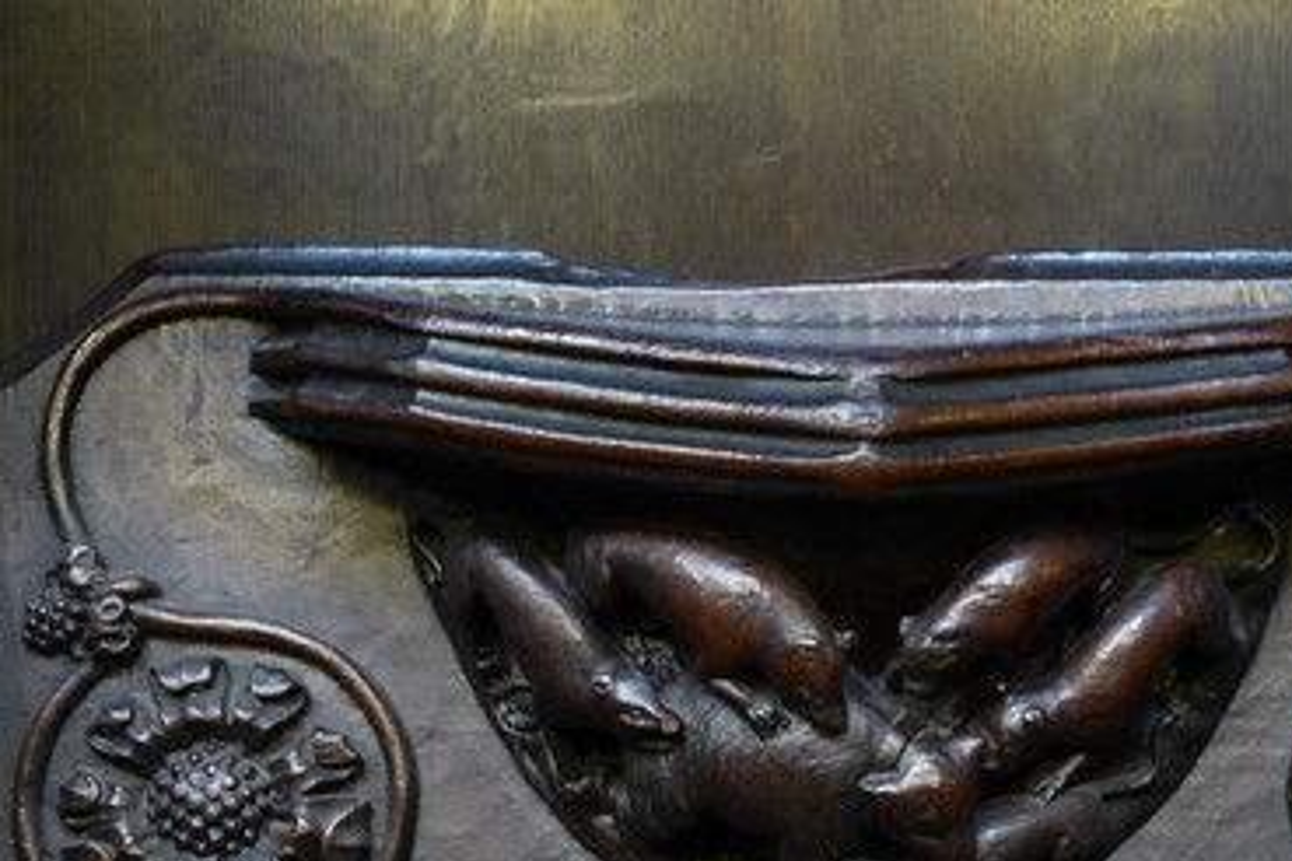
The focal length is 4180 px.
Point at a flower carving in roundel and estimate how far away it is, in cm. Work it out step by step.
Location: (215, 813)
Endpoints: (57, 792), (369, 831)
Apparent size = √((369 − 57)² + (831 − 792)²) = 314 px
Real size ≈ 11.4 cm
Depth = focal length × real size ÷ apparent size = 4180 × 11.4 ÷ 314 = 151.8 cm
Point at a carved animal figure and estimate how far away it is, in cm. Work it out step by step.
Location: (810, 796)
Endpoints: (624, 768), (971, 820)
Apparent size = √((971 − 624)² + (820 − 768)²) = 351 px
Real size ≈ 12.4 cm
Depth = focal length × real size ÷ apparent size = 4180 × 12.4 ÷ 351 = 147.7 cm
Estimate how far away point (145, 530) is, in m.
1.523
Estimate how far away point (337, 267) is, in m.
1.509
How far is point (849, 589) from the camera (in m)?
1.507
